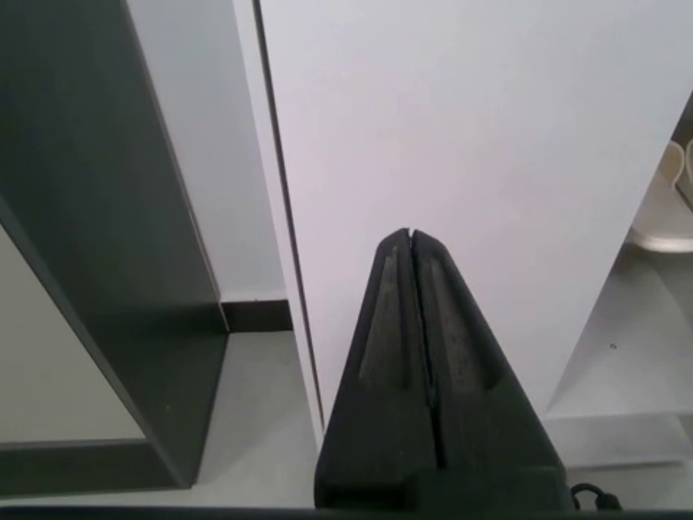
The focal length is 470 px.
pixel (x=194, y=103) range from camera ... 0.546 metres
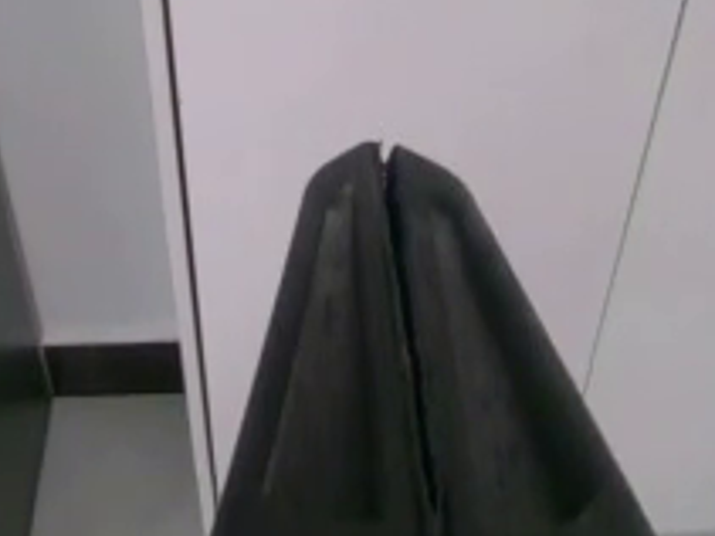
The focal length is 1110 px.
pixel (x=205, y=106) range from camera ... 0.537 metres
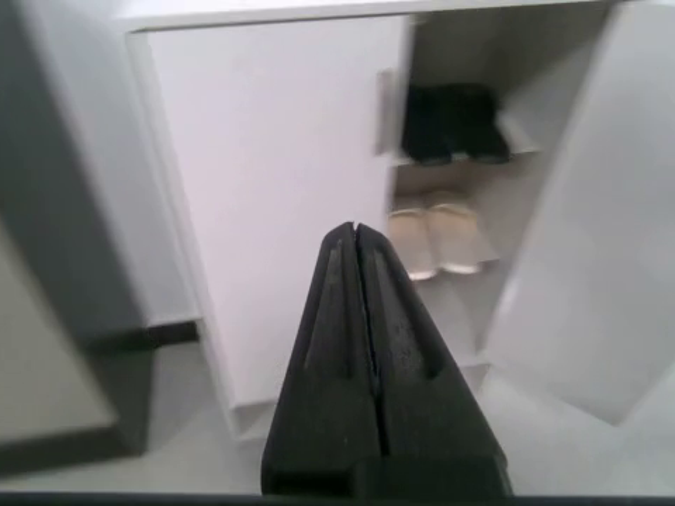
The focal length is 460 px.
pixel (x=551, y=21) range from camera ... 0.583 metres
